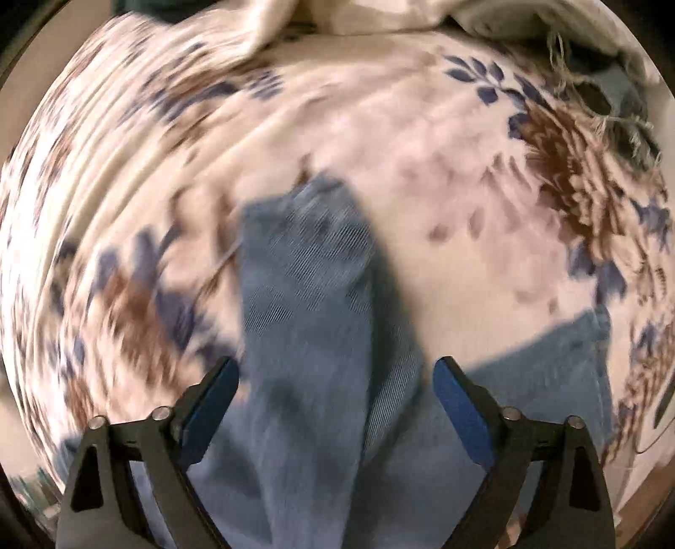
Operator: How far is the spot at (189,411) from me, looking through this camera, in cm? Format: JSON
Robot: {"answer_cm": 6.9}
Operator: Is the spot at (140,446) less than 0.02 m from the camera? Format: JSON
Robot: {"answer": false}
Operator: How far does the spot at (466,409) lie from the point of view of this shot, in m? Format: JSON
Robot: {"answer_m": 0.076}
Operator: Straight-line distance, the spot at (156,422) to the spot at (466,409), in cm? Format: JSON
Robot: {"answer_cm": 10.5}
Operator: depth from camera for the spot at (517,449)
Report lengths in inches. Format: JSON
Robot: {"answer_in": 1.9}
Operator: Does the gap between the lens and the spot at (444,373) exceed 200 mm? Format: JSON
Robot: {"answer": false}
